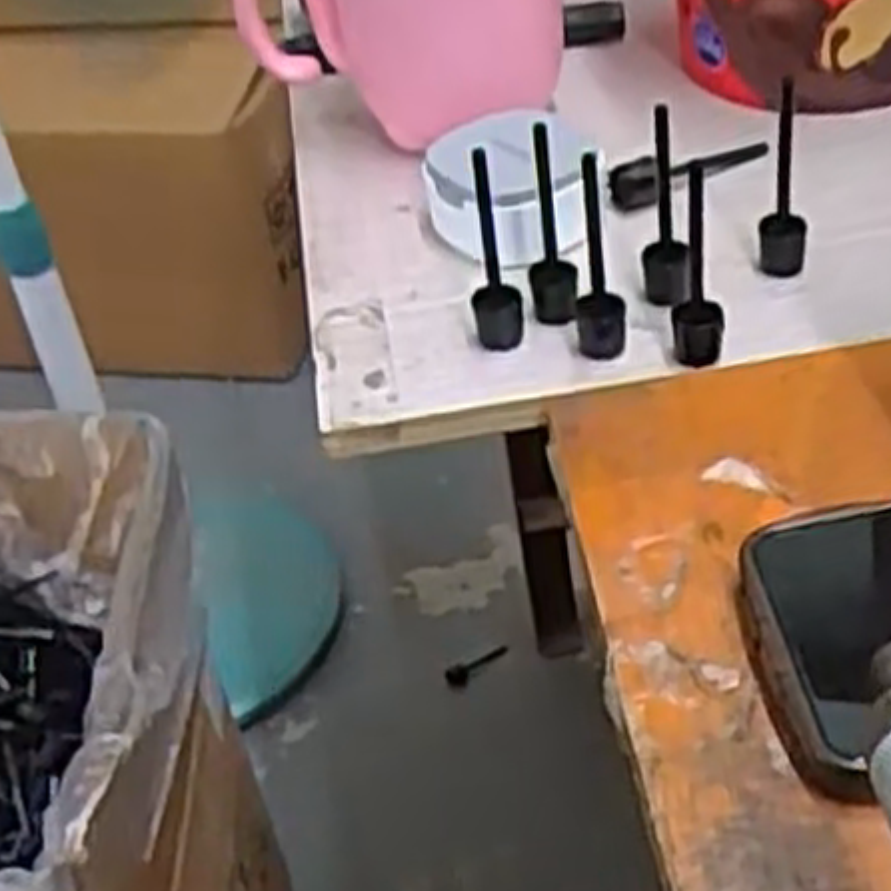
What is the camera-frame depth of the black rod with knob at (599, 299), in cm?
43.8
